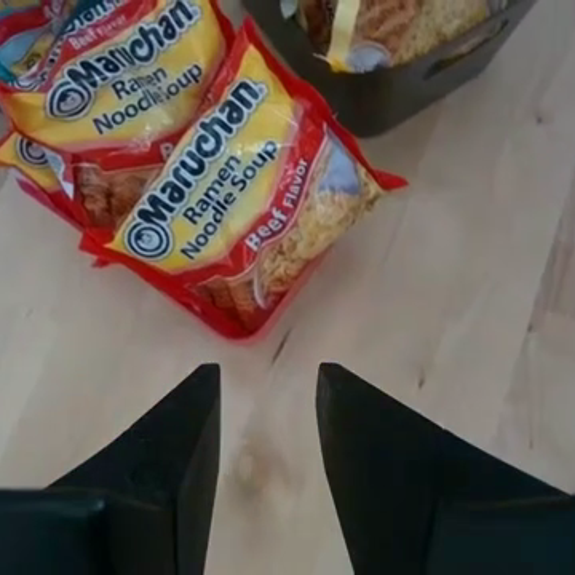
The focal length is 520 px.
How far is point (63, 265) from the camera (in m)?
0.367
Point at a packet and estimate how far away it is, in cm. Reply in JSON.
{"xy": [265, 184], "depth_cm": 25.1}
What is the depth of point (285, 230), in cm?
26.6
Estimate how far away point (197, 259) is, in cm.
25.8
